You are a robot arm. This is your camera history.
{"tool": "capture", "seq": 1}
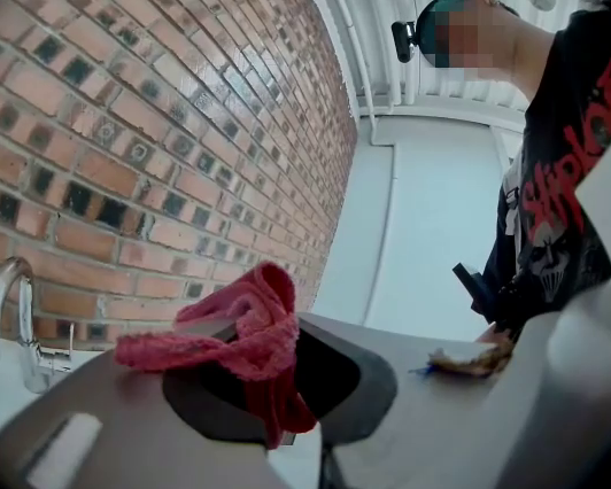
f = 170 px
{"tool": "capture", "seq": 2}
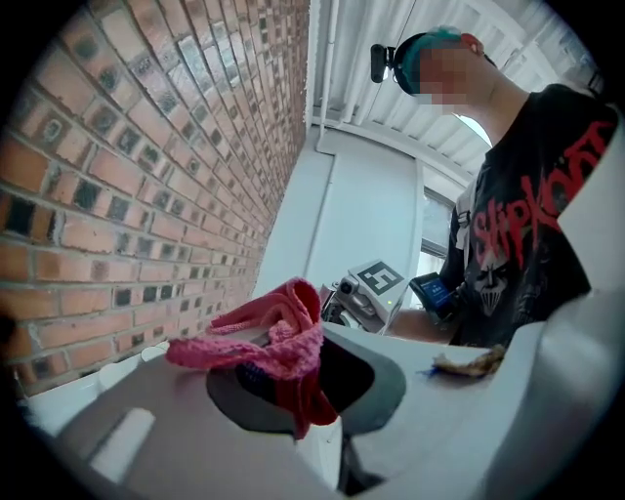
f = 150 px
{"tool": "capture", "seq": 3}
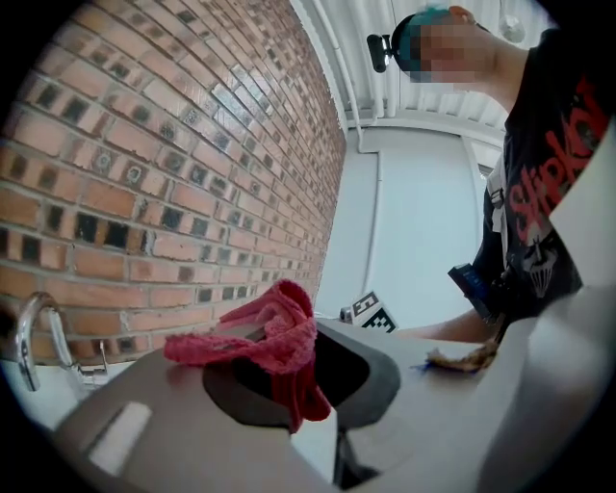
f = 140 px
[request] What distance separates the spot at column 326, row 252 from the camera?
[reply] Approx. 130.4 centimeters
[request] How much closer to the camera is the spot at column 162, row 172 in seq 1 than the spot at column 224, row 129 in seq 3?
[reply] 5.0 centimeters
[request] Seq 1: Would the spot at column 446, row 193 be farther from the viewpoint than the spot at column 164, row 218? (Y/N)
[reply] Y
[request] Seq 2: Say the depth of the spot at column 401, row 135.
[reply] Approx. 138.5 centimeters
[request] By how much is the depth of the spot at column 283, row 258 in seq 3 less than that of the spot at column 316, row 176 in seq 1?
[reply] 17.4 centimeters
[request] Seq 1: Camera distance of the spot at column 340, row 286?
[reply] Approx. 126.5 centimeters
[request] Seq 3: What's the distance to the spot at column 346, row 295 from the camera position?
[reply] Approx. 116.3 centimeters
